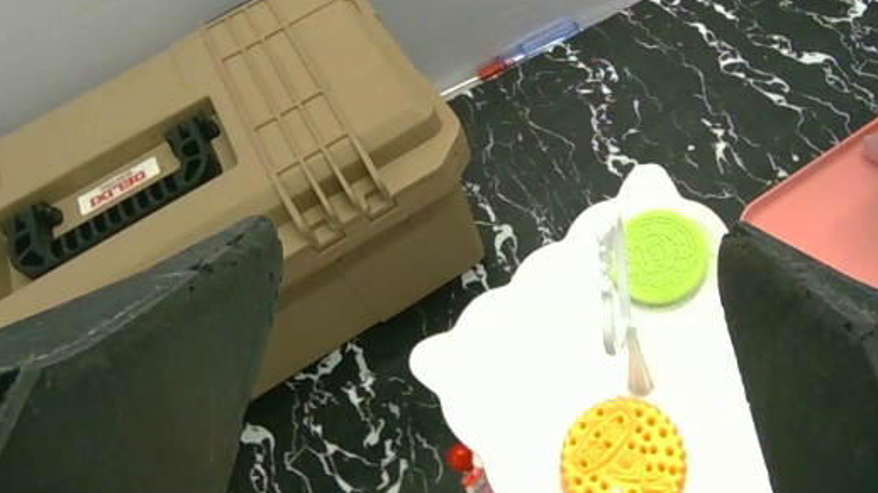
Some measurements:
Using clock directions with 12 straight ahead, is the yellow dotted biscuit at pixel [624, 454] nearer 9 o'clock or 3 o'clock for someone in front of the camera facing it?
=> 9 o'clock
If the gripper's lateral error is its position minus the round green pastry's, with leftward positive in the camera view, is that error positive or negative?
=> Positive
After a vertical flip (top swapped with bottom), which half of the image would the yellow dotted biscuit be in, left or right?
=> Right
